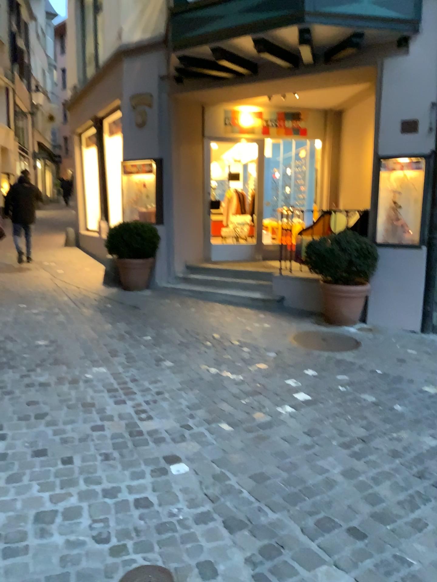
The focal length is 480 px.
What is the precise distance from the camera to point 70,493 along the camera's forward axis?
7.11 feet

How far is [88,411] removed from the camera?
302cm

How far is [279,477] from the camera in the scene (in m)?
2.36

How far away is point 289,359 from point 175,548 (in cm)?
248

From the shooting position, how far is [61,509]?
2.05 m

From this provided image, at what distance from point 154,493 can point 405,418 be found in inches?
68.7

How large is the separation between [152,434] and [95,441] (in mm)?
319

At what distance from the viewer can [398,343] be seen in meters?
4.75

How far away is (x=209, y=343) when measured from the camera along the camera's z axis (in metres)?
4.52

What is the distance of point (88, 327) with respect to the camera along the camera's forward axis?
490cm

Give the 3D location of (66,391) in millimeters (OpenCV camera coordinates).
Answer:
(-1044, 734, 3312)

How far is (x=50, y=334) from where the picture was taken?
15.2 ft

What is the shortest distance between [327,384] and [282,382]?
34 centimetres

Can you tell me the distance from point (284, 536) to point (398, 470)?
0.85 m

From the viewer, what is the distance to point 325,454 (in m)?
2.60

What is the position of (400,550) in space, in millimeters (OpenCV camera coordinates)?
(719, 1045, 1889)

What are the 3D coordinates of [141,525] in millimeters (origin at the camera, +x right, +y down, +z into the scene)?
(-315, 992, 1979)
